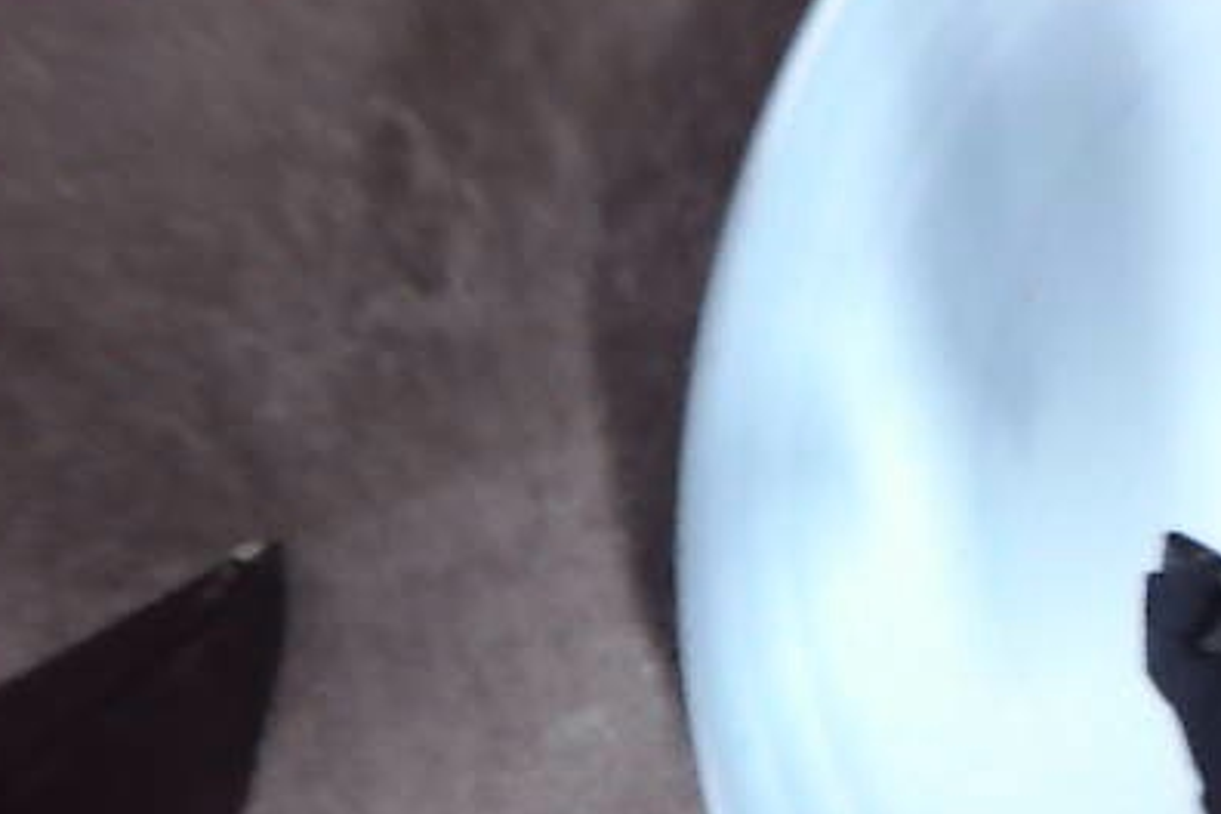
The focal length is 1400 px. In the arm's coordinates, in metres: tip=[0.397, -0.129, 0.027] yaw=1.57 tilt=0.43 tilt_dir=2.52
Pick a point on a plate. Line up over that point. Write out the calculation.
Plate: at (1191, 180)
Going straight down, the gripper lands at: (681, 556)
Offset right in the picture ≈ 0.064 m
Offset up in the picture ≈ 0.041 m
Picture right, in the arm's axes = (cos(yaw), sin(yaw)) = (cos(1.57), sin(1.57)) = (0.001, 1.000)
Picture up, in the arm's axes = (-sin(yaw), cos(yaw)) = (-1.000, 0.001)
Move = offset right × picture right + offset up × picture up = 0.064 × (0.001, 1.000) + 0.041 × (-1.000, 0.001) = (-0.041, 0.064) m
Target = tip + move = (0.397, -0.129) + (-0.041, 0.064) = (0.356, -0.065) m
Length of the move = √((-0.041)² + 0.064²) = 0.076 m
Lined up to begin with (within 0.02 m)? 0.076 ≥ 0.02, so no
